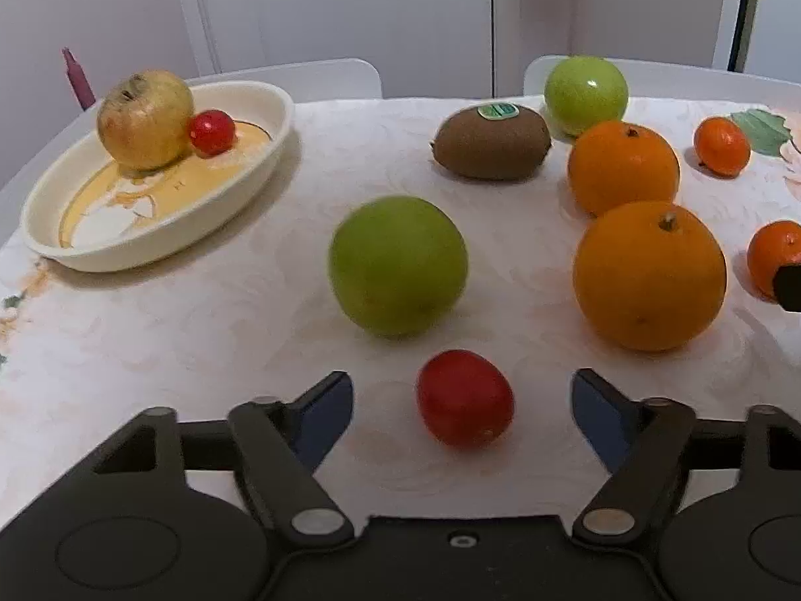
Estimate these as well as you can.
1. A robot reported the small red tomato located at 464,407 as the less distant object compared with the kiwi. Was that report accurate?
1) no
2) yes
2
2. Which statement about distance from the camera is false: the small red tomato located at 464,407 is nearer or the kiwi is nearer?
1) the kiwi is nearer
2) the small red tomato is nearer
1
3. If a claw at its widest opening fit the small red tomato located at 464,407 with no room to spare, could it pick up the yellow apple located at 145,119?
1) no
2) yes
1
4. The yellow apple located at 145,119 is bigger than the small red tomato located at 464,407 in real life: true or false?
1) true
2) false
1
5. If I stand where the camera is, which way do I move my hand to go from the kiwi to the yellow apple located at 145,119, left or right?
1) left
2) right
1
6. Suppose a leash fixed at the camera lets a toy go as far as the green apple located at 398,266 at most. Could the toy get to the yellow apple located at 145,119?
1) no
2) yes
1
